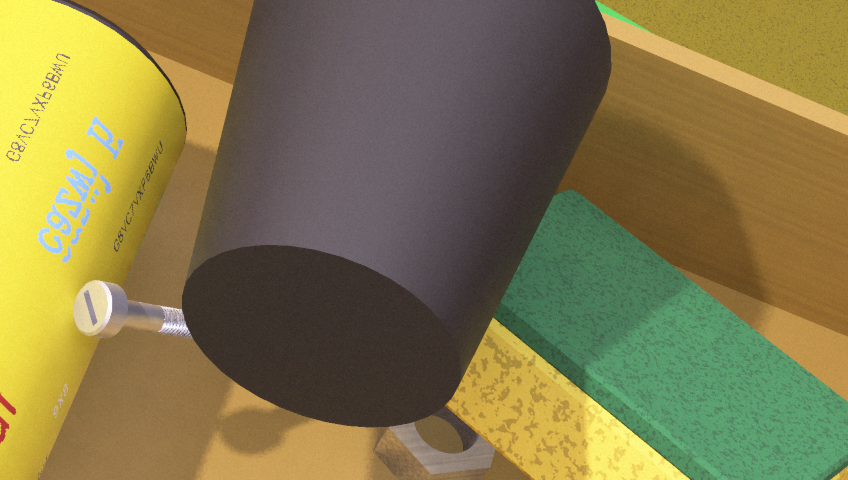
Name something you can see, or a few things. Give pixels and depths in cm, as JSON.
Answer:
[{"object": "cup", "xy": [383, 192], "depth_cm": 35.8}]

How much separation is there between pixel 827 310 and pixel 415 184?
0.19 meters

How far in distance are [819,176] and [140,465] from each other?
177mm

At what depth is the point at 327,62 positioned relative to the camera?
374 millimetres

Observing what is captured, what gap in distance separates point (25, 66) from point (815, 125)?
0.18m

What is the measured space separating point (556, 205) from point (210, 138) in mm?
91

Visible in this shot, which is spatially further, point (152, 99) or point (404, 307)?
point (152, 99)

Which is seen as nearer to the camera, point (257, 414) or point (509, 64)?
point (509, 64)

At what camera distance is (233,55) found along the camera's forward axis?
19.43 inches

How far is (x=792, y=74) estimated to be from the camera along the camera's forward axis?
64.41 inches

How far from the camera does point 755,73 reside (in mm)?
1624

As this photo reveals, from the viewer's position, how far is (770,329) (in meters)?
0.51

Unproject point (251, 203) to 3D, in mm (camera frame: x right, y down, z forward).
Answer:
(-32, -7, 361)

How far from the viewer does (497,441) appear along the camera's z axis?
43.3 cm

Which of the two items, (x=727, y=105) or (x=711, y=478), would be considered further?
(x=727, y=105)

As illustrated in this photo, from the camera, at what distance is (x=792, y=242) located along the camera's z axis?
0.49 metres

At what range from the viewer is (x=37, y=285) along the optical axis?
0.39m

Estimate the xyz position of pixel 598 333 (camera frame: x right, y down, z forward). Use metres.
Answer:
(0.039, 0.021, 0.429)
